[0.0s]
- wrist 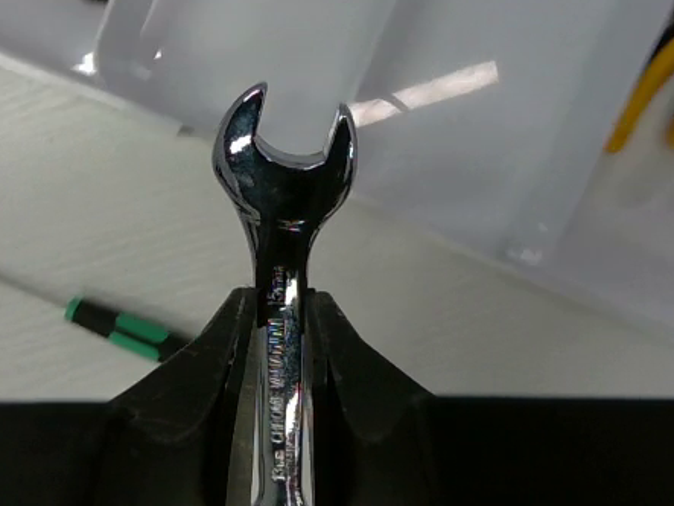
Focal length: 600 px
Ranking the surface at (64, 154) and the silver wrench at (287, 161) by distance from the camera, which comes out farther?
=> the surface at (64, 154)
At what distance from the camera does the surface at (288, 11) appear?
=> approximately 20.9 cm
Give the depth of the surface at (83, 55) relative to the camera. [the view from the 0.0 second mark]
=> approximately 20.9 cm
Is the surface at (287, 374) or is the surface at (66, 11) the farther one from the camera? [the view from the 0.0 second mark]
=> the surface at (66, 11)
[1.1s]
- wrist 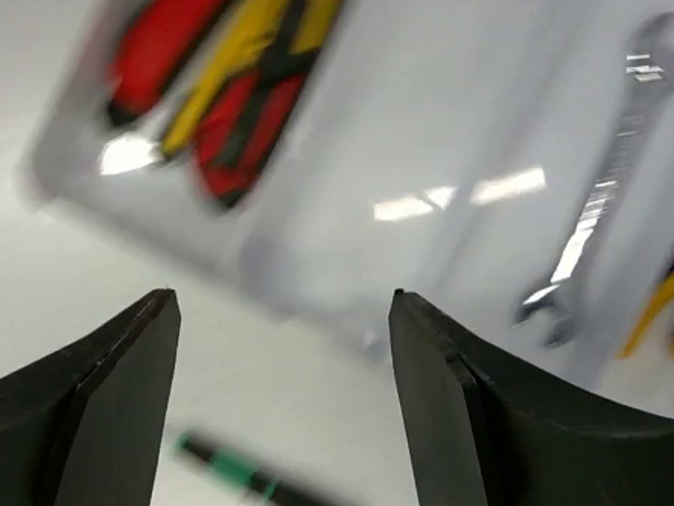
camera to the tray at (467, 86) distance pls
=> approximately 27.8 cm
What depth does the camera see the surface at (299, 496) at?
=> approximately 28.5 cm
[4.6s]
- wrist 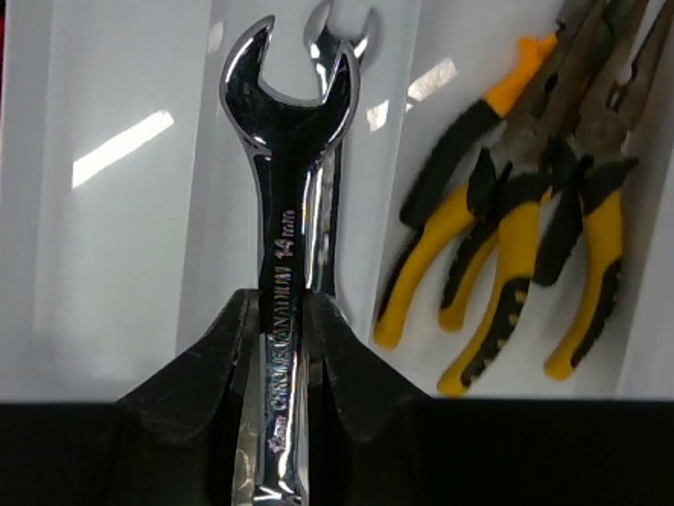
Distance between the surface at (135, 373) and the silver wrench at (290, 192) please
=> approximately 19.4 cm
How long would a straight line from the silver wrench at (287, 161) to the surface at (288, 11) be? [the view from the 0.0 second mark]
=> approximately 10.6 cm
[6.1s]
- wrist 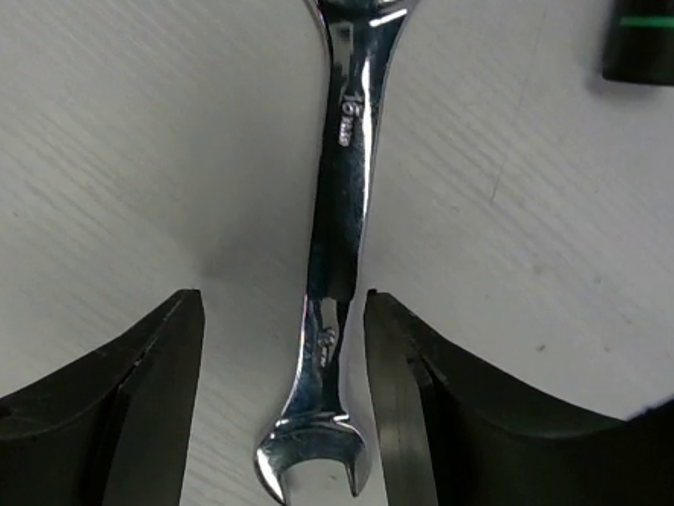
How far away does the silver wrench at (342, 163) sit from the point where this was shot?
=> approximately 14.4 cm
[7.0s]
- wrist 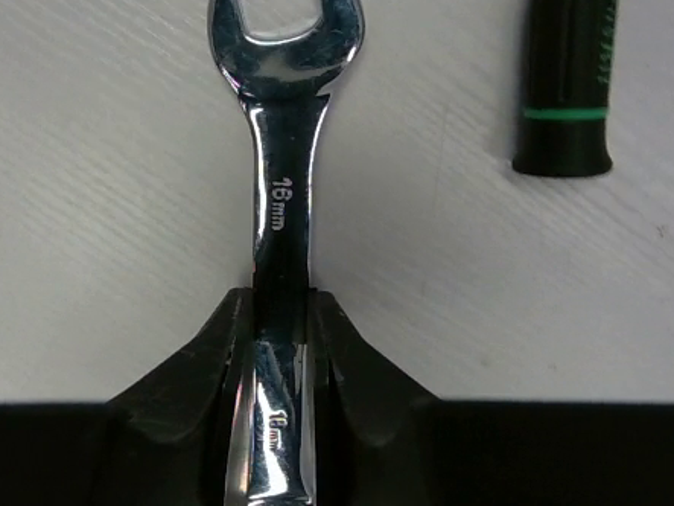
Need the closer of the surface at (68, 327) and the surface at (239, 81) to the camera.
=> the surface at (239, 81)
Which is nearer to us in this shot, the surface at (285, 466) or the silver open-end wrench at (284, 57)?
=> the silver open-end wrench at (284, 57)
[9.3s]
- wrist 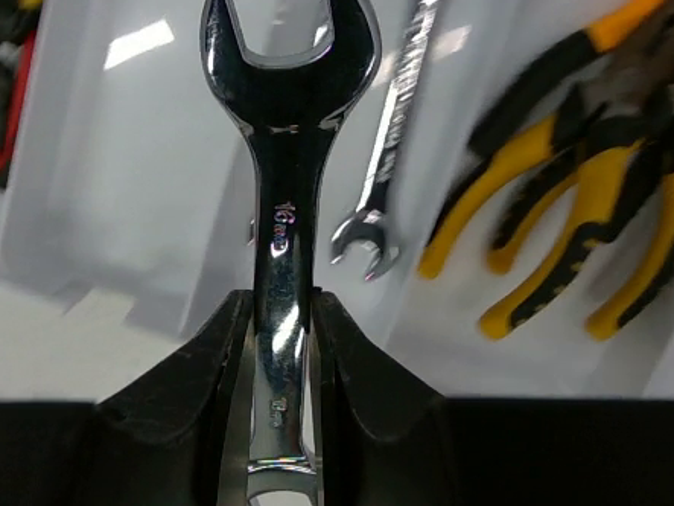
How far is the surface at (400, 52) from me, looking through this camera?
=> approximately 23.6 cm
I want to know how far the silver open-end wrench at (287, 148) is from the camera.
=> approximately 11.8 cm
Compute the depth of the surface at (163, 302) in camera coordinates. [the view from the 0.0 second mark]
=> approximately 23.0 cm
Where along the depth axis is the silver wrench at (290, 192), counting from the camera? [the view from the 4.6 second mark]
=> approximately 12.6 cm
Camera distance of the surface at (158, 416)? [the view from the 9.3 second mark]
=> approximately 7.2 cm
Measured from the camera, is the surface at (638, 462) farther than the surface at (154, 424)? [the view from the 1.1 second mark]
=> no
